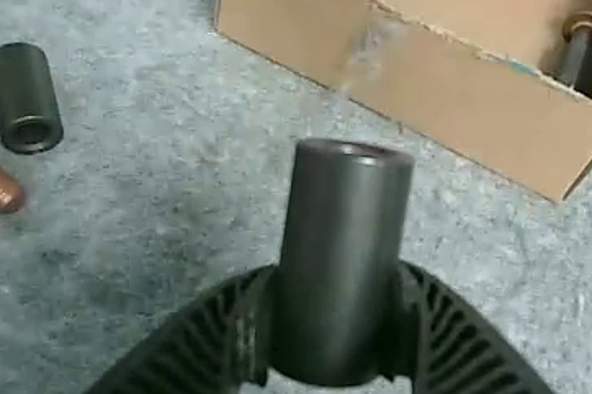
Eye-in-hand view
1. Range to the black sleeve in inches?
Approx. 4.3 inches.
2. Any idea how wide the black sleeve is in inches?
Approx. 0.7 inches.
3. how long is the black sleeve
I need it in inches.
Approx. 1.5 inches.
